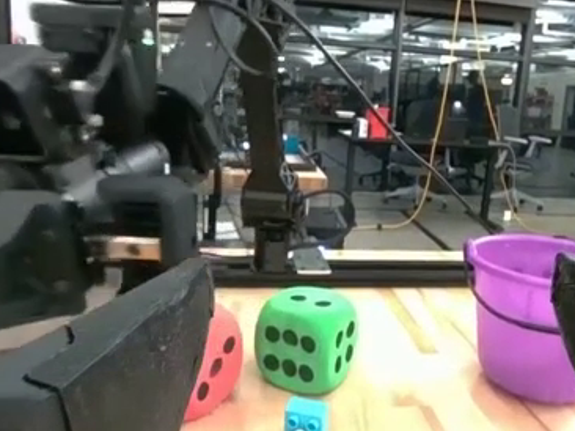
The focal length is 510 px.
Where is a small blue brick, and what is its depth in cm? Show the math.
Location: (307, 412)
Edges: (285, 415), (327, 420)
Span in the image = √((327 − 285)² + (420 − 415)²) = 42 px
Physical span ≈ 3.3 cm
Distance from the camera = focal length × physical span / span in the image = 510 × 3.3 / 42 = 40.1 cm
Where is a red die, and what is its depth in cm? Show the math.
Location: (219, 373)
Edges: (207, 414), (234, 317)
Span in the image = √((234 − 207)² + (414 − 317)²) = 101 px
Physical span ≈ 8.3 cm
Distance from the camera = focal length × physical span / span in the image = 510 × 8.3 / 101 = 41.9 cm
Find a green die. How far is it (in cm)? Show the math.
Location: (307, 321)
Edges: (255, 340), (355, 340)
Span in the image = 355 − 255 = 100 px
Physical span ≈ 9.7 cm
Distance from the camera = focal length × physical span / span in the image = 510 × 9.7 / 100 = 49.5 cm
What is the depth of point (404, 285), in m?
0.776
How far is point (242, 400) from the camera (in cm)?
46.2
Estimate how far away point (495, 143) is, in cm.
400.3
